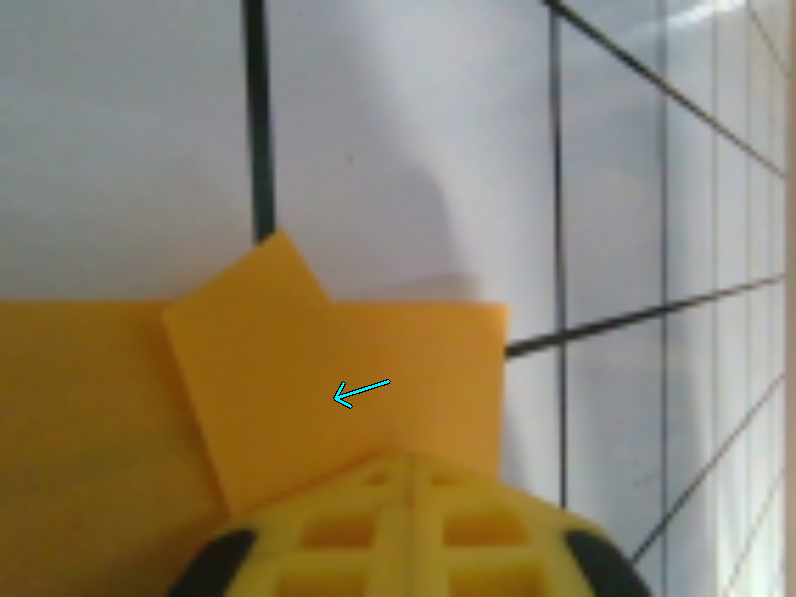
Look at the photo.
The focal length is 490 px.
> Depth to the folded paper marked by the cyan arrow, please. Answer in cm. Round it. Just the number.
8
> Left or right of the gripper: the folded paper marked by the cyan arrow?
left
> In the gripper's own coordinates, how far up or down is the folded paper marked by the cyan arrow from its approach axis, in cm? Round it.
up 2
